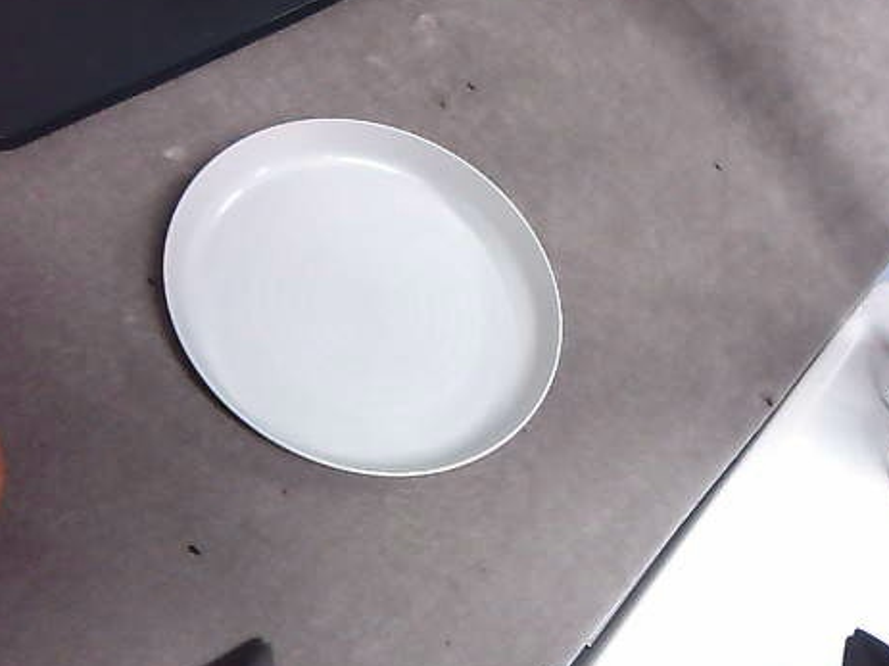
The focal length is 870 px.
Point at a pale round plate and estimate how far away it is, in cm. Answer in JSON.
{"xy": [365, 302], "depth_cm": 42.3}
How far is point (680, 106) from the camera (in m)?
0.570
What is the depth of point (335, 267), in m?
0.422
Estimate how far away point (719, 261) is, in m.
0.537
